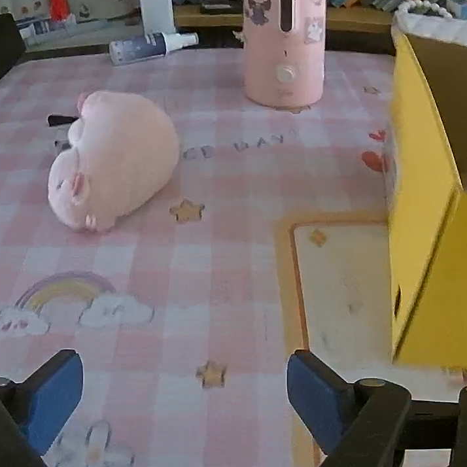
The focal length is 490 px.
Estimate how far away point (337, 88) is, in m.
0.520
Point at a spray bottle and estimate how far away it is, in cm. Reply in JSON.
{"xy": [152, 44], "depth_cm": 60.6}
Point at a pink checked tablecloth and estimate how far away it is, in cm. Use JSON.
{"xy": [200, 267], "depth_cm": 32.1}
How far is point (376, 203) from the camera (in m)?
0.359
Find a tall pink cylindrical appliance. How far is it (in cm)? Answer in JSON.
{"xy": [282, 27], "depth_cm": 42.4}
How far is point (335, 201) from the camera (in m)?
0.363
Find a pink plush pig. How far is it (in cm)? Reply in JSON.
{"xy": [110, 165], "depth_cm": 32.9}
